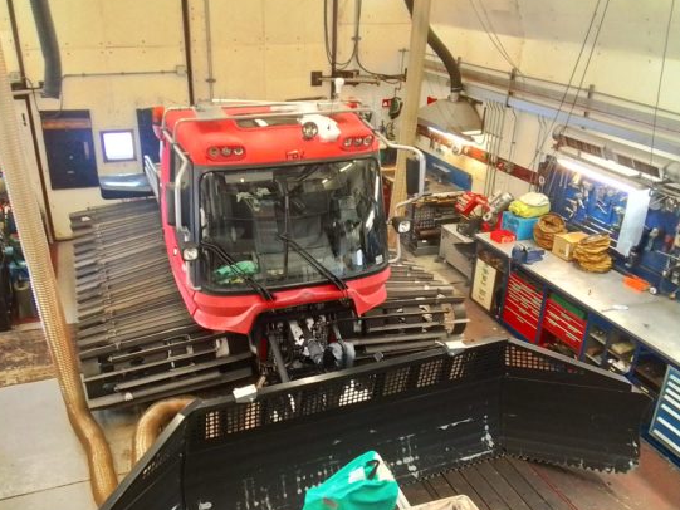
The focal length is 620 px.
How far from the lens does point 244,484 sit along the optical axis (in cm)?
374

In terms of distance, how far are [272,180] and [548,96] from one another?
4.13 metres

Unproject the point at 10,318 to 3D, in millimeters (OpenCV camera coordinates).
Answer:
(-3713, 714, 6719)

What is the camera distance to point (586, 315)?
5.91 meters

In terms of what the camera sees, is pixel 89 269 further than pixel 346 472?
Yes

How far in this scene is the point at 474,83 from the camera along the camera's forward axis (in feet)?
28.3

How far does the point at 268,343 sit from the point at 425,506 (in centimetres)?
178

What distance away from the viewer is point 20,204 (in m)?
4.23

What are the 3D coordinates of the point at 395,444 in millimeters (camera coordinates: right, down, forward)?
(373, 1285, 4139)

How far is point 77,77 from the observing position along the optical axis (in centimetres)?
849

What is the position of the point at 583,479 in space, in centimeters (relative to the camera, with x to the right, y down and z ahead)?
(178, 164, 451)

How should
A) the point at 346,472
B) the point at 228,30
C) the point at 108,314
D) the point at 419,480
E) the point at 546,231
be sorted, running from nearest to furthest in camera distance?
the point at 346,472, the point at 419,480, the point at 108,314, the point at 546,231, the point at 228,30

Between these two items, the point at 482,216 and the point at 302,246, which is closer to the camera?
the point at 302,246

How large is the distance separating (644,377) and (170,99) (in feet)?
23.4

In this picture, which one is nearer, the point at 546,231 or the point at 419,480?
the point at 419,480

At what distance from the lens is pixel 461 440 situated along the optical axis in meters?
4.32

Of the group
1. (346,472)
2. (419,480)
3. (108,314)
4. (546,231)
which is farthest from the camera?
(546,231)

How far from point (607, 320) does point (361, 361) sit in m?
2.23

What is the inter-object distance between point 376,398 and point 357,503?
4.65 feet

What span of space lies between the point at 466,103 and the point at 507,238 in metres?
2.05

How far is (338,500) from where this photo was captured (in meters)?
2.66

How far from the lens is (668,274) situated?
19.6 ft

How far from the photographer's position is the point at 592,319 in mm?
5828
